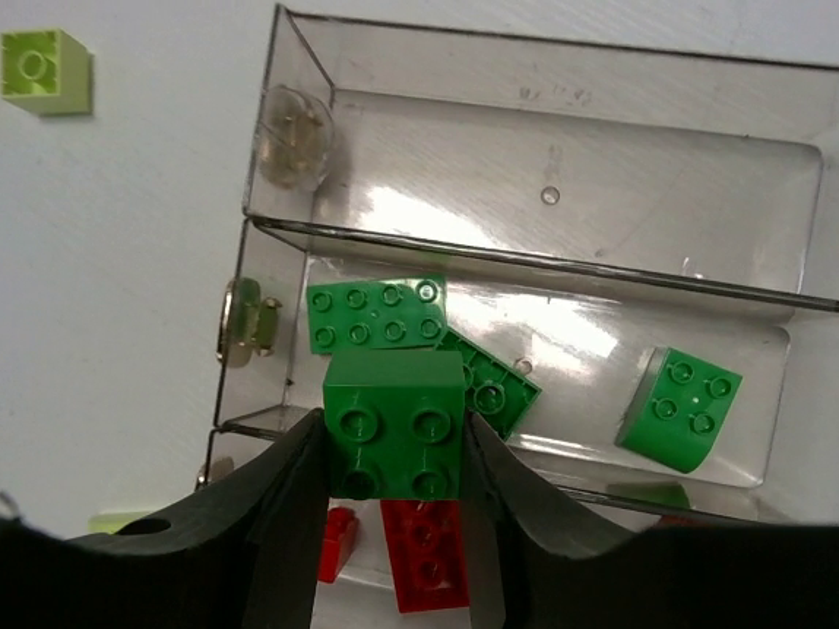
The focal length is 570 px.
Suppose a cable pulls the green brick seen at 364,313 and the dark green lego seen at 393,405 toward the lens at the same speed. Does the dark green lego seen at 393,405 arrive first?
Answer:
Yes
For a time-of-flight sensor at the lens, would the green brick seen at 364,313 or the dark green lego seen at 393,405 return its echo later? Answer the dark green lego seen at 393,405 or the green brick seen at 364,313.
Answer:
The green brick
